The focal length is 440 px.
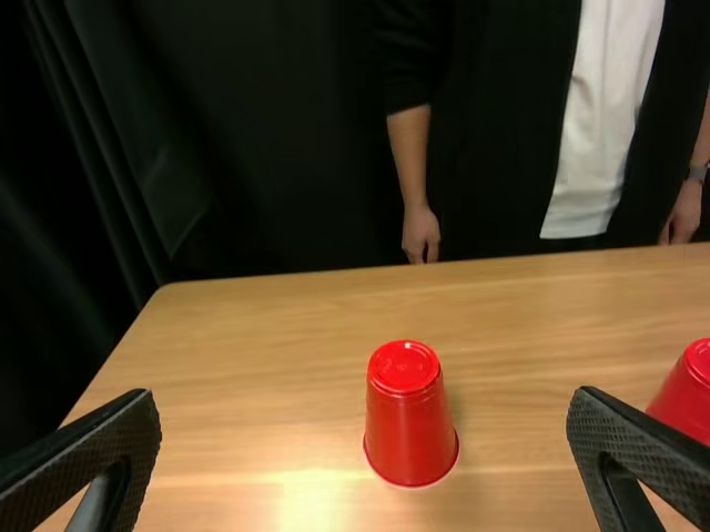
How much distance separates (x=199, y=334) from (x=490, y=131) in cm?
51.9

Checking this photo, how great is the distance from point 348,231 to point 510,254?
0.949 ft

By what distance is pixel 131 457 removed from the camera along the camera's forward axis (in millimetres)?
71

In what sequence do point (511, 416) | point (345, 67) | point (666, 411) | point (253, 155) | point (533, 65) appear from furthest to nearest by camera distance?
1. point (253, 155)
2. point (345, 67)
3. point (533, 65)
4. point (511, 416)
5. point (666, 411)

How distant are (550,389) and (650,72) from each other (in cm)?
47.0

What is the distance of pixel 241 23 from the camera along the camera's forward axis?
0.628 metres

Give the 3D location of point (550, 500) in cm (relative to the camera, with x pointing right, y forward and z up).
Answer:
(16.5, 36.9, -20.3)

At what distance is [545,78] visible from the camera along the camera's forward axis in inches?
23.42

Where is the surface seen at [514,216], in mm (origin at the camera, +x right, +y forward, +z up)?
(256, 715, 78)

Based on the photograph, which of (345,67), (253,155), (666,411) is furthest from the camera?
(253,155)

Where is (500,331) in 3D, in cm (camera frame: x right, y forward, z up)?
(17.9, 54.5, -8.5)

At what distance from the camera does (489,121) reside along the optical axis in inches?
25.41

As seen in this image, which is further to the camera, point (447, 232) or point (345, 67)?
point (447, 232)

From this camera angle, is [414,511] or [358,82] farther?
[358,82]

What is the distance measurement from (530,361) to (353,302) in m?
0.251

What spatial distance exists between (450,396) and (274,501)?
207 mm

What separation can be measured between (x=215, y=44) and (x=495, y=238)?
1.765 ft

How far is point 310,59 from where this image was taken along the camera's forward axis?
2.146 ft

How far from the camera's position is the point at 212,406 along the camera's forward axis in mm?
497

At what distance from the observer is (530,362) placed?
0.498m

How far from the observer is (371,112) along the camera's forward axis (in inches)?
28.10

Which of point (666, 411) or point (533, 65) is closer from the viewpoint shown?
point (666, 411)

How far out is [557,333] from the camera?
532 mm
